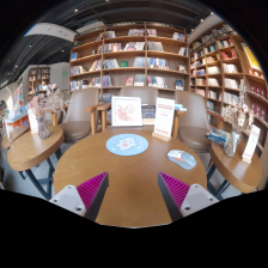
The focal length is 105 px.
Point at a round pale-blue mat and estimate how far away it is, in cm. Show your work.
Pixel: (127, 144)
Edges: (105, 144), (147, 144)
Span in pixels = 147 - 105 = 42 px
Real span ≈ 20.0 cm
Depth = focal length × real span / span in pixels = 105 × 20.0 / 42 = 50.0 cm
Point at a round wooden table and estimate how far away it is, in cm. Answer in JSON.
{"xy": [132, 168], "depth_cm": 35.1}
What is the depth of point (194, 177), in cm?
29.5
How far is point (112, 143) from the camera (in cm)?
50.4
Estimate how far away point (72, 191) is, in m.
0.081
